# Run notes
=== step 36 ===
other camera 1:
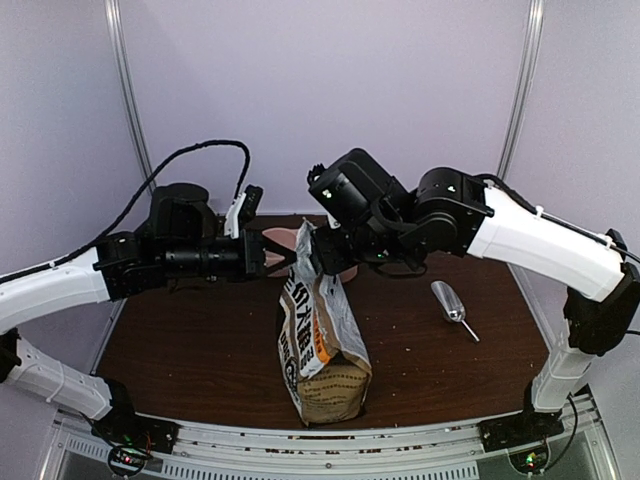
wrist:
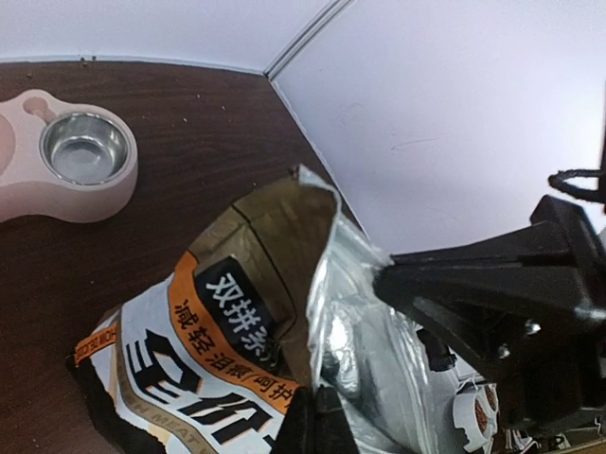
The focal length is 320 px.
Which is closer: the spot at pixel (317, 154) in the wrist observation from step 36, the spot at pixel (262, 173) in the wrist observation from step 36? the spot at pixel (262, 173) in the wrist observation from step 36
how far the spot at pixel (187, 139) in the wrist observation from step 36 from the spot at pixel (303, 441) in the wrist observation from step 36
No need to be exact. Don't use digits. fifty-two centimetres
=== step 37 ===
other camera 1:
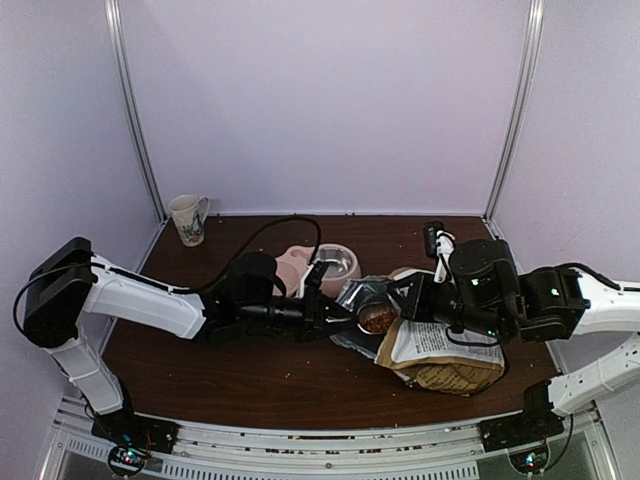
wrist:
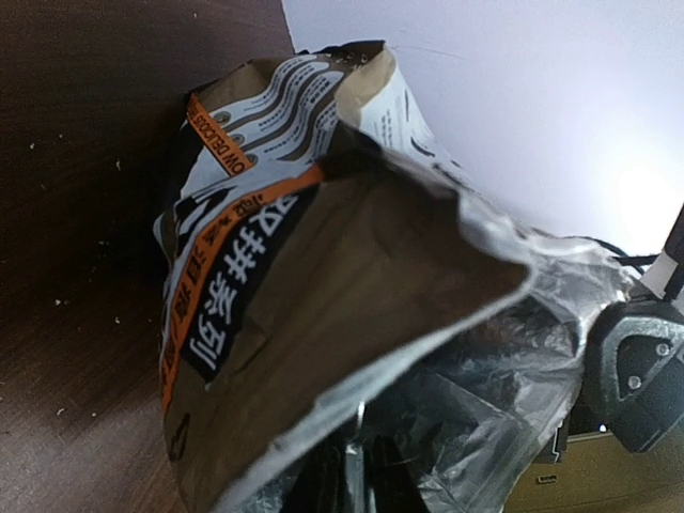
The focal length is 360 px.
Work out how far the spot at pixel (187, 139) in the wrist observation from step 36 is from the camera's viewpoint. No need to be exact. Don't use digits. forty-nine centimetres
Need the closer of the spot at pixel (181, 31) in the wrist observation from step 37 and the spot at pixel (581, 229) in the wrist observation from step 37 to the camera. the spot at pixel (181, 31) in the wrist observation from step 37
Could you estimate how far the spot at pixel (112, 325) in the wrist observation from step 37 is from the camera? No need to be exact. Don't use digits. nineteen centimetres
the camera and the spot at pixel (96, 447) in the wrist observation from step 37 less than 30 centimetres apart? yes
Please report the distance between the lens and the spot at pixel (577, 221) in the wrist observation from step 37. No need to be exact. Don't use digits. fifty-six centimetres
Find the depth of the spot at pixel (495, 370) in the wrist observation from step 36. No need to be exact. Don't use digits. twelve centimetres
